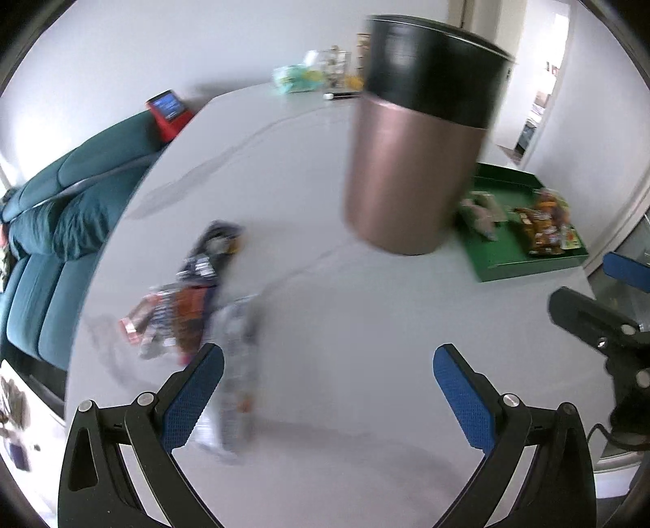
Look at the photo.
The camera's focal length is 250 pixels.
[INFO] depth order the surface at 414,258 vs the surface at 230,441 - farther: The surface at 414,258.
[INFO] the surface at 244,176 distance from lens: 0.36 m.
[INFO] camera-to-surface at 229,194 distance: 0.33 m.
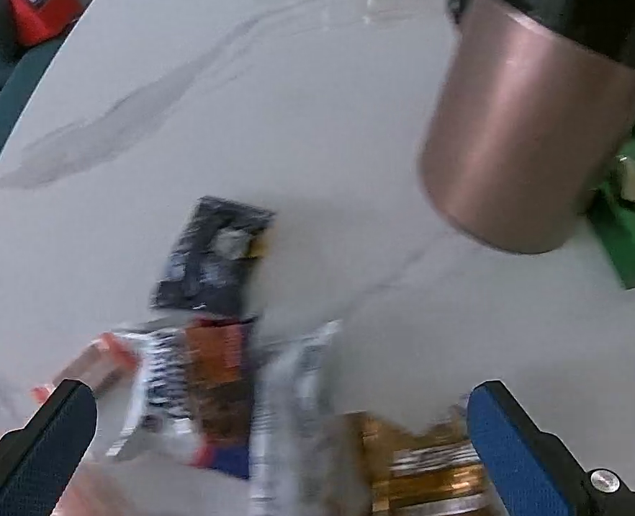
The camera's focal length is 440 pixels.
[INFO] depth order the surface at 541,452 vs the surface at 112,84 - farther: The surface at 112,84.
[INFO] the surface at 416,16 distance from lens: 0.53 m.
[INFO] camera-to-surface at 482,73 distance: 0.24 m.
